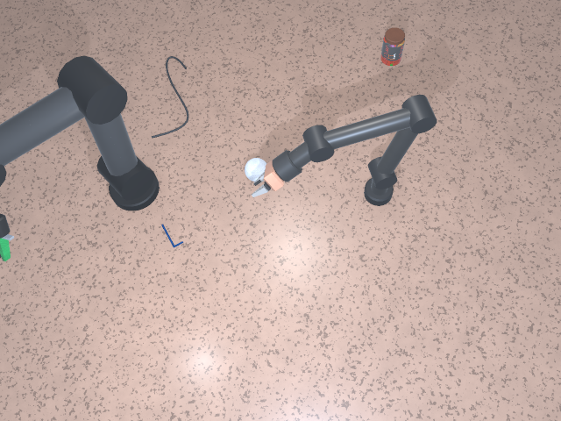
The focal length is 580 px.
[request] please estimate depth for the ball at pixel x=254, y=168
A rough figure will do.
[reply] 5 ft, roughly.
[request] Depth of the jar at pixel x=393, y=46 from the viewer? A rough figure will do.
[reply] That's 6 ft.
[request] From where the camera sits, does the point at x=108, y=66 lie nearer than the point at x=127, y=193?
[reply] no
